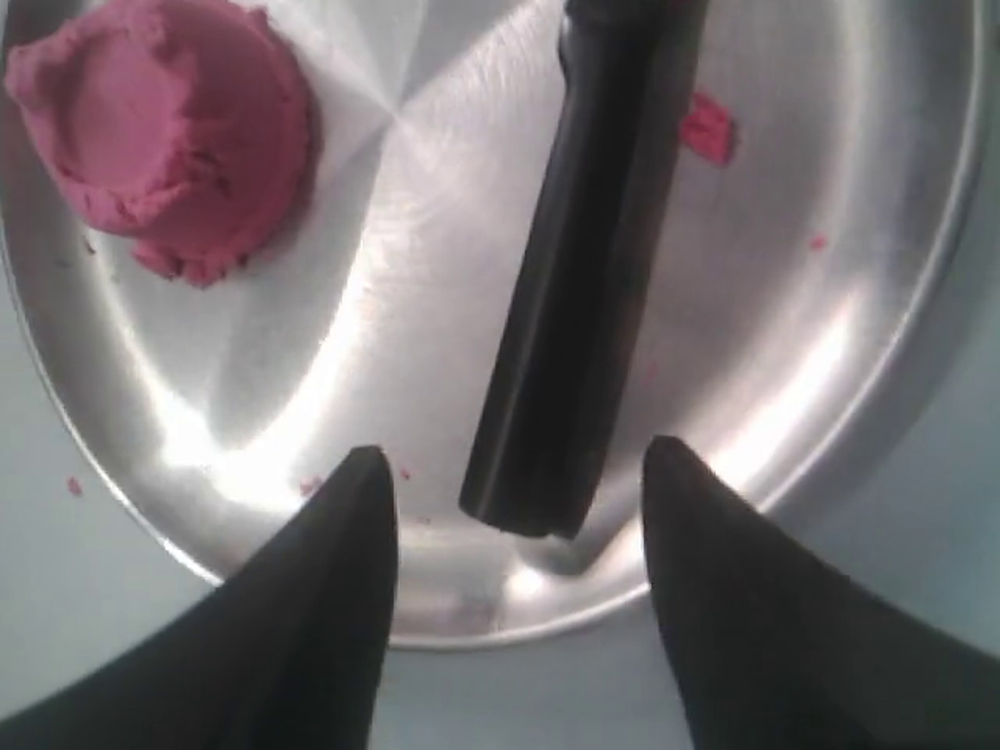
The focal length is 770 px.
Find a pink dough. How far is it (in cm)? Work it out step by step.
Pixel: (164, 133)
Endpoints: (59, 191), (301, 70)
Span in the image = √((301 − 59)² + (191 − 70)²) = 271 px
Actual span ≈ 7.0 cm
Distance from the camera = focal length × actual span ÷ span in the image = 770 × 7.0 ÷ 271 = 19.9 cm
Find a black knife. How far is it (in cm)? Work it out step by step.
Pixel: (586, 282)
Endpoints: (525, 249), (649, 275)
Span in the image = √((649 − 525)² + (275 − 249)²) = 127 px
Actual span ≈ 2.9 cm
Distance from the camera = focal length × actual span ÷ span in the image = 770 × 2.9 ÷ 127 = 17.6 cm
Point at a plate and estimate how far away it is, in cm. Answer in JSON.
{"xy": [782, 391], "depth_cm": 16.1}
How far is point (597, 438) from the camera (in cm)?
17.4
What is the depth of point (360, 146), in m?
0.202
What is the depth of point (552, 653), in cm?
18.3
